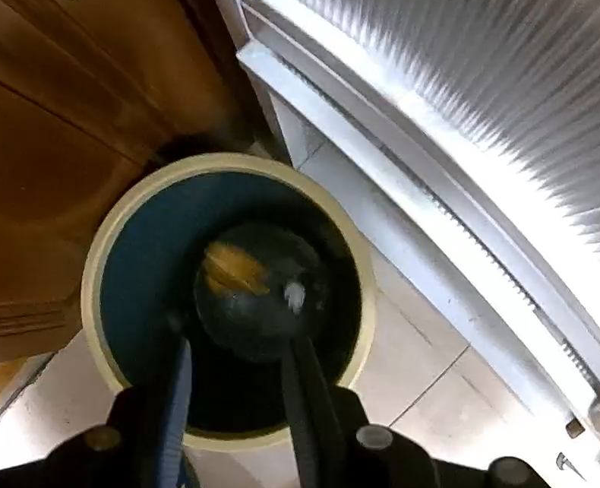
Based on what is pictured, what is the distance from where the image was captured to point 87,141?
0.913 ft

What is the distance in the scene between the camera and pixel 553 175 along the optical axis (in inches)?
5.28

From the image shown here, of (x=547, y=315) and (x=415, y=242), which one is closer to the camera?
(x=547, y=315)

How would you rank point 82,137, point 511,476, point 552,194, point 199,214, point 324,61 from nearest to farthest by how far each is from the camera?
point 511,476 < point 552,194 < point 324,61 < point 82,137 < point 199,214

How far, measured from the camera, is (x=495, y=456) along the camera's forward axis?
56.2cm

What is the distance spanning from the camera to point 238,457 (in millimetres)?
573

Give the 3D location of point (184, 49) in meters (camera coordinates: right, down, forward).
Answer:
(-0.073, -0.127, 0.279)

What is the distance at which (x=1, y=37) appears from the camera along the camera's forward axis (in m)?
0.159

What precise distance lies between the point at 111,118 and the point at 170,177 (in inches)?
3.80

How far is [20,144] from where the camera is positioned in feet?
0.740

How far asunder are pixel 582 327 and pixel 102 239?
0.338 meters

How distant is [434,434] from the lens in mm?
571

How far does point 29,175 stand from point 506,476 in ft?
0.942

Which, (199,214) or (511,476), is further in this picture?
(199,214)

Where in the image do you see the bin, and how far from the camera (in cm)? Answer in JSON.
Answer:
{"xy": [226, 163], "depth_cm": 37.0}

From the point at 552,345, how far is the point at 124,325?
1.150 feet

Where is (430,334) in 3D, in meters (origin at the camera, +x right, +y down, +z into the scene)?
(0.170, 0.116, 0.578)

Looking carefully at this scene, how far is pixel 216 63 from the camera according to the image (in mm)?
322
